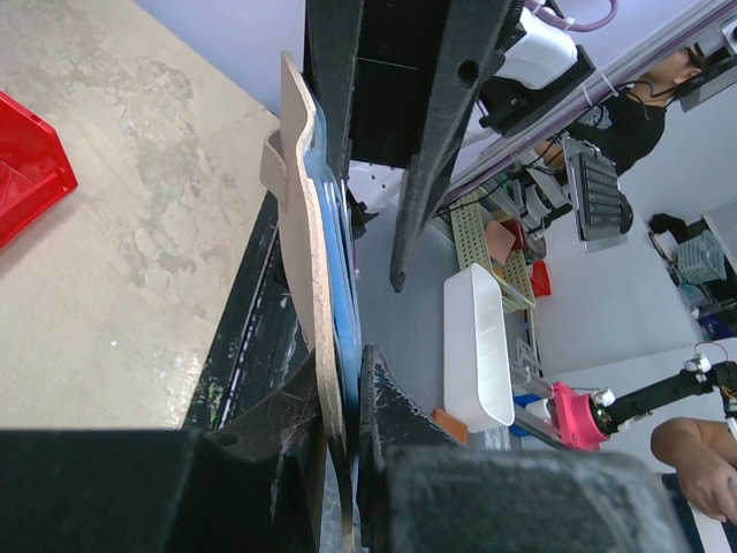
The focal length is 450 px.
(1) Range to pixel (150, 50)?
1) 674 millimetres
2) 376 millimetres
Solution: 1
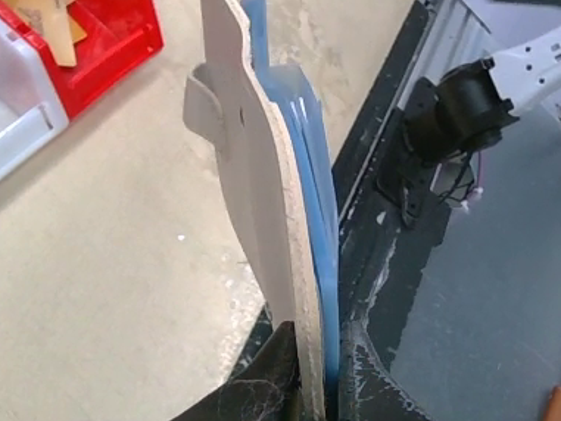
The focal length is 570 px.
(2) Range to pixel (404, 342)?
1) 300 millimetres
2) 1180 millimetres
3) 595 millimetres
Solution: 3
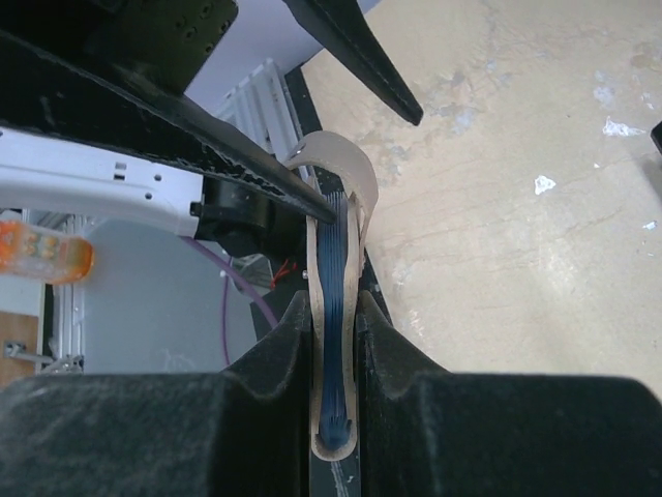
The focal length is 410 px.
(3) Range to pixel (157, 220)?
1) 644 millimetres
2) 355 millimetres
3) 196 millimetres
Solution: 2
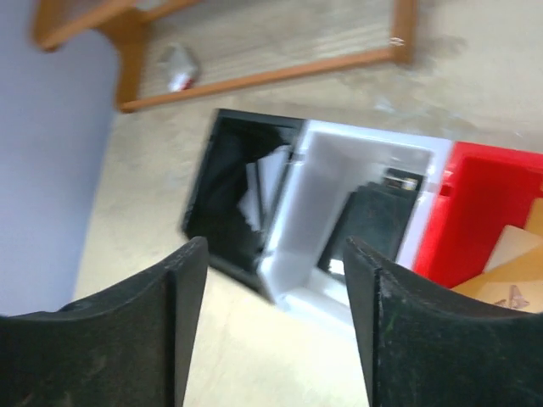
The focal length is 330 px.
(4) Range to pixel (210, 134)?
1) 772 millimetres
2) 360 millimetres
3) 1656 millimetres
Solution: 2
